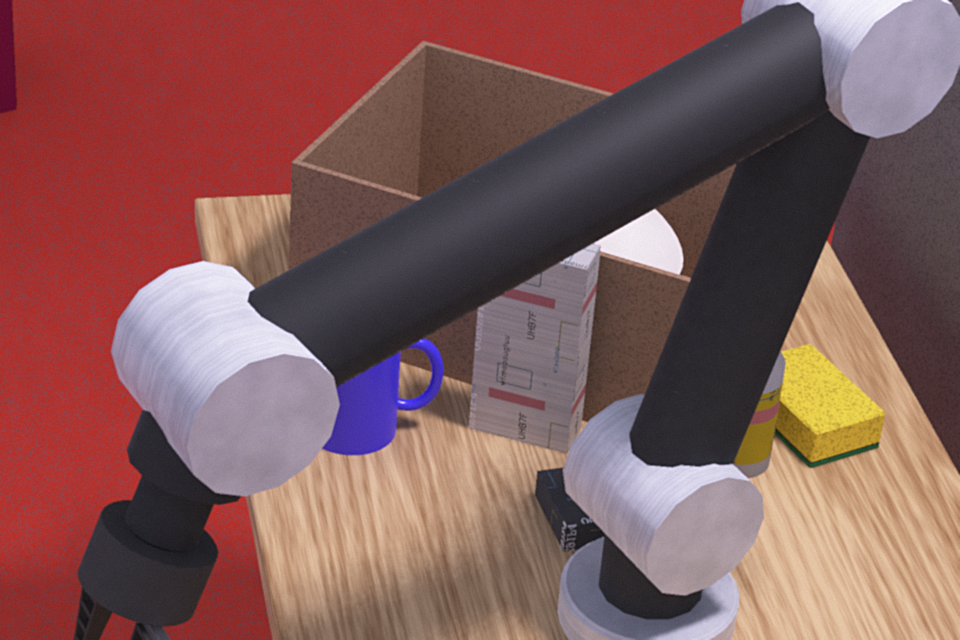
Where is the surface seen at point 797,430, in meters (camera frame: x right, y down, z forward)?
(0.269, 0.094, 2.111)

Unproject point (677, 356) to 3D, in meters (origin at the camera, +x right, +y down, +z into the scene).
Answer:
(0.142, 0.026, 1.792)

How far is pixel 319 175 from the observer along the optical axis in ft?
6.999

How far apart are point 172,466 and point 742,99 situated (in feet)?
1.457

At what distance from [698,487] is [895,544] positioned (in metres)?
0.308

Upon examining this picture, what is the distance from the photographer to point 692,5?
4406 millimetres

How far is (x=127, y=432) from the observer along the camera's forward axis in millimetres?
3273

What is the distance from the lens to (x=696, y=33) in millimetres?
4318

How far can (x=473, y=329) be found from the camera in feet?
7.040

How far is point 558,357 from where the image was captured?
6.737 ft

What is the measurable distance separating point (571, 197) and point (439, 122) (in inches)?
30.52

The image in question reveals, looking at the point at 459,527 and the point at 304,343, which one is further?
the point at 459,527

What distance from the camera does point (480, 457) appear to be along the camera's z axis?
209.2 centimetres

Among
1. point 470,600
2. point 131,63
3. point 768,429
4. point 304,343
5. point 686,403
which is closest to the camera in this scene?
point 304,343

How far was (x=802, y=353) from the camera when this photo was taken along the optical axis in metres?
2.182

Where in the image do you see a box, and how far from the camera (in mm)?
[536,355], 2060 mm

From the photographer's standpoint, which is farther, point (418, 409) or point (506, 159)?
point (418, 409)

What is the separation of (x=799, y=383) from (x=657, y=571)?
381mm
